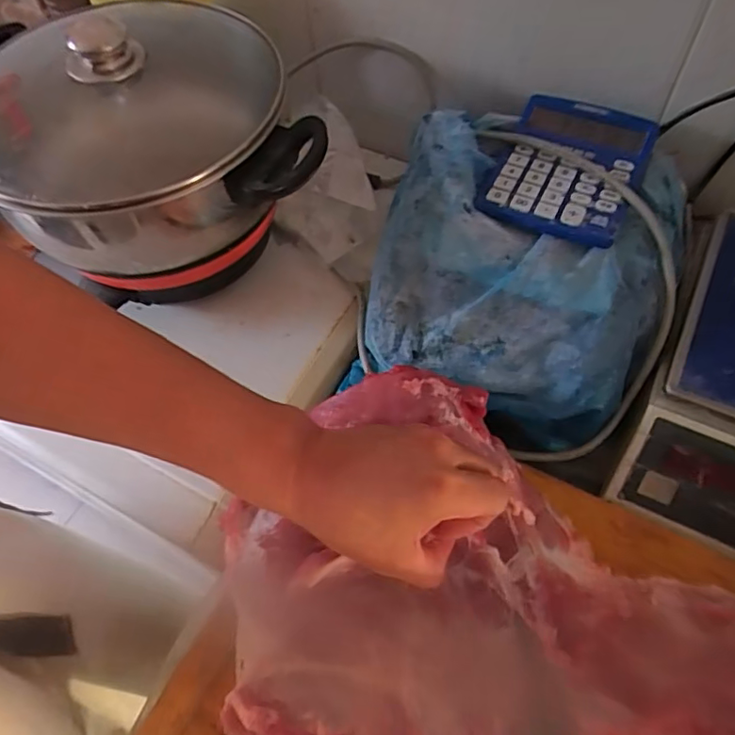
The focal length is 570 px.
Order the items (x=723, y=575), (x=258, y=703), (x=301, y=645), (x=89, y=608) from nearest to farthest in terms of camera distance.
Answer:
(x=258, y=703), (x=301, y=645), (x=723, y=575), (x=89, y=608)

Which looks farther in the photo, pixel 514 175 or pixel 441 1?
pixel 441 1

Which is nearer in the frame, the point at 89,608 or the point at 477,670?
the point at 477,670

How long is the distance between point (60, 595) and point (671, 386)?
21.18 inches

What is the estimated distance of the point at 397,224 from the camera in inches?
20.57

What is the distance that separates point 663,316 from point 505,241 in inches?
5.76

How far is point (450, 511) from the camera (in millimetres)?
322

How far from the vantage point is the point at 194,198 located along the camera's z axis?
1.812ft

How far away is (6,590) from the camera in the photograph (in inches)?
16.98

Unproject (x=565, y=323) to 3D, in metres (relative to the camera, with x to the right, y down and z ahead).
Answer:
(0.168, -0.037, 0.485)

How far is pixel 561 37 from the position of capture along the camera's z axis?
66.2 centimetres

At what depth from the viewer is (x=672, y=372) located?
47.4cm

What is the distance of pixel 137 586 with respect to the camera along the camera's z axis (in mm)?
546

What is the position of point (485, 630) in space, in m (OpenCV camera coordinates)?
(0.076, 0.170, 0.368)

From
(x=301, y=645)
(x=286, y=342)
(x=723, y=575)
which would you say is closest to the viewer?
(x=301, y=645)

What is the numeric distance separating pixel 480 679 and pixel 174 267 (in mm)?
415

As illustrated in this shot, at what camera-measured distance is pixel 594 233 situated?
0.470m

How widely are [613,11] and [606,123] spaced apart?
0.186m

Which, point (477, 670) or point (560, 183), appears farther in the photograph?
point (560, 183)

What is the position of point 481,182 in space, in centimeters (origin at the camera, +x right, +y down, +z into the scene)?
(10.2, -16.5, 50.7)

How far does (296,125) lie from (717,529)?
1.612 feet

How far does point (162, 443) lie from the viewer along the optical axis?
324 mm

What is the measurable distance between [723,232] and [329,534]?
0.488m
